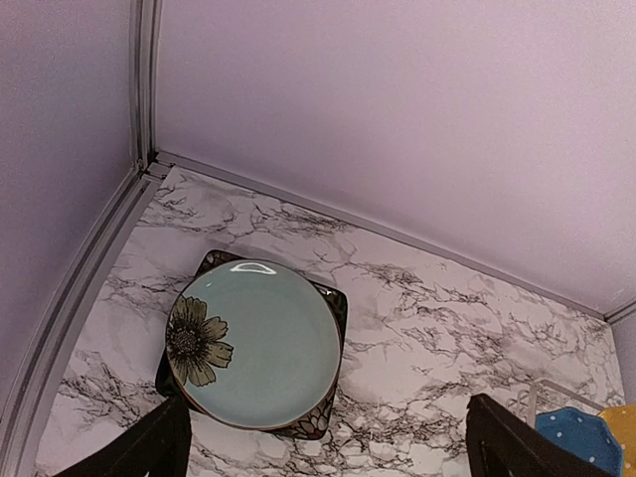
Query: What distance is the point at [564, 182] from the camera at?
Result: ~0.436 m
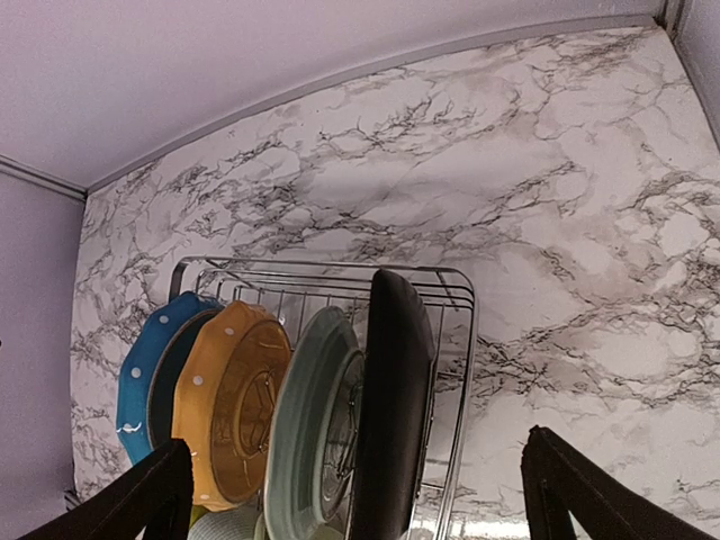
Query: What distance is the point at [246, 65] from the camera at?
Result: ~0.477 m
